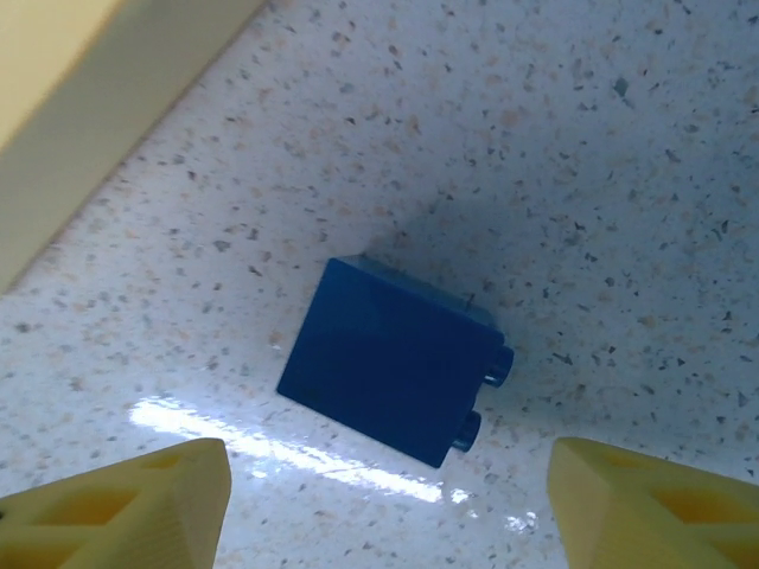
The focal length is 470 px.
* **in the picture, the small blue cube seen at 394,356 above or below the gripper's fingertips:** above
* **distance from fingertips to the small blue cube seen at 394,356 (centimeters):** 2
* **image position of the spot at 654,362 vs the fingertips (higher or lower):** higher
